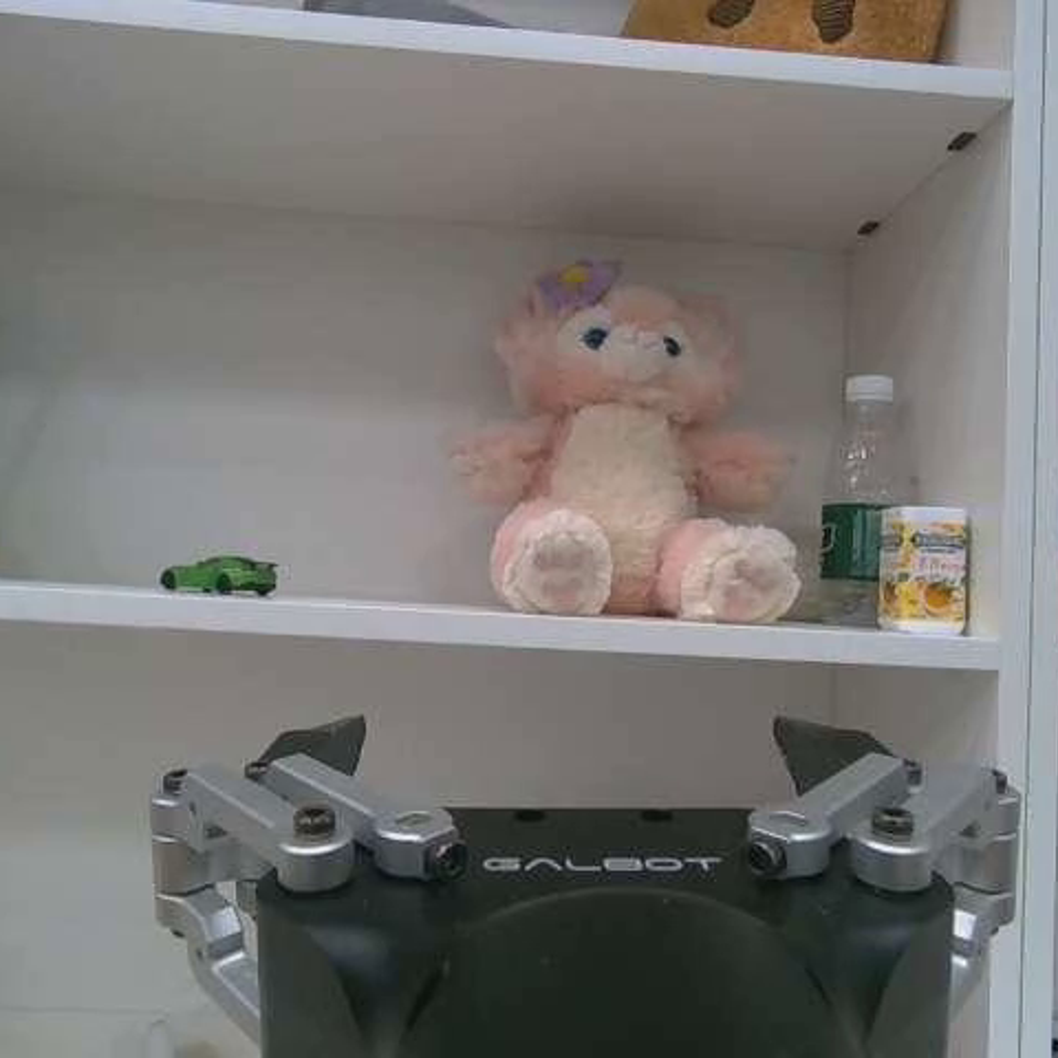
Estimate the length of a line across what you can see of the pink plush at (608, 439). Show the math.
True size ≈ 21.4 cm
Endpoints: (482, 433), (777, 447)
Size in the image = sqrt((777 - 482)^2 + (447 - 433)^2) = 295 px
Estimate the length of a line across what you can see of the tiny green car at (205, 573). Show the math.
True size ≈ 7.6 cm
Endpoints: (164, 571), (276, 577)
Size in the image = sqrt((276 - 164)^2 + (577 - 571)^2) = 112 px
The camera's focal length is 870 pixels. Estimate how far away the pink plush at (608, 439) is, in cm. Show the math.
Distance from the camera = focal length * true size / size in the image = 870 * 21.4 / 295 = 63.1 cm
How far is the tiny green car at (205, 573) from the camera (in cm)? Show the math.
Distance from the camera = focal length * true size / size in the image = 870 * 7.6 / 112 = 59.0 cm
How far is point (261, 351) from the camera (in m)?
0.723
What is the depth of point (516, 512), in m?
0.566
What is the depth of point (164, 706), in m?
0.705
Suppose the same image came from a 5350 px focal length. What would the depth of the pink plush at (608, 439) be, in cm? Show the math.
Distance from the camera = focal length * true size / size in the image = 5350 * 21.4 / 295 = 388.1 cm
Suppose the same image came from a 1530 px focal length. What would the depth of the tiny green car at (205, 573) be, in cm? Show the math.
Distance from the camera = focal length * true size / size in the image = 1530 * 7.6 / 112 = 103.8 cm
